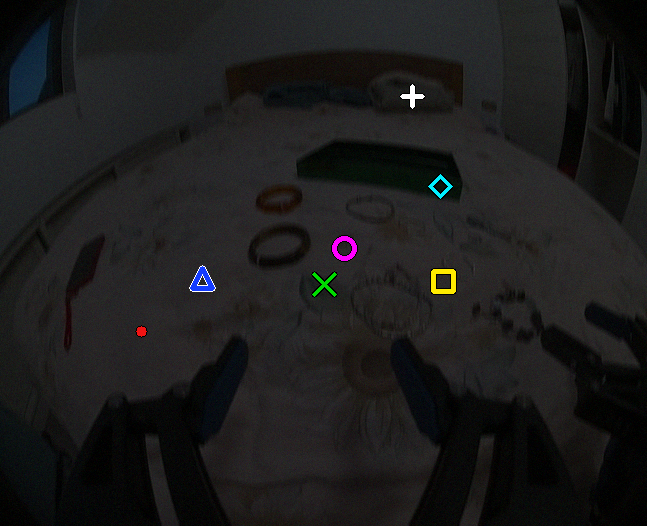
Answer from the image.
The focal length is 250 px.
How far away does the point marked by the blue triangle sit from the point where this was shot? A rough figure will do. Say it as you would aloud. Twenty-seven centimetres
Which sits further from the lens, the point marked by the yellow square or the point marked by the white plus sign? The point marked by the white plus sign
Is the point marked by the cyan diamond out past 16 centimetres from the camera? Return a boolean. True
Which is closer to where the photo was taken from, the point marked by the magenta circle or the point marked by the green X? The point marked by the green X
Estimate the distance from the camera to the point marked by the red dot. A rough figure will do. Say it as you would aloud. Twenty-two centimetres
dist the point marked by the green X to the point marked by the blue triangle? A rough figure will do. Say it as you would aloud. Fourteen centimetres
